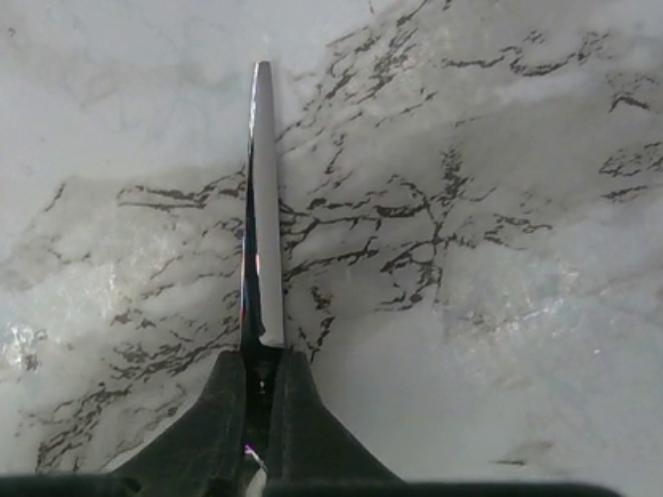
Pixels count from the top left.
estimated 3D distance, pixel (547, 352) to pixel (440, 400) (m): 0.03
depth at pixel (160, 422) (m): 0.15
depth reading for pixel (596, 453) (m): 0.15
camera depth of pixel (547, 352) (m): 0.15
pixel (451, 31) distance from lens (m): 0.14
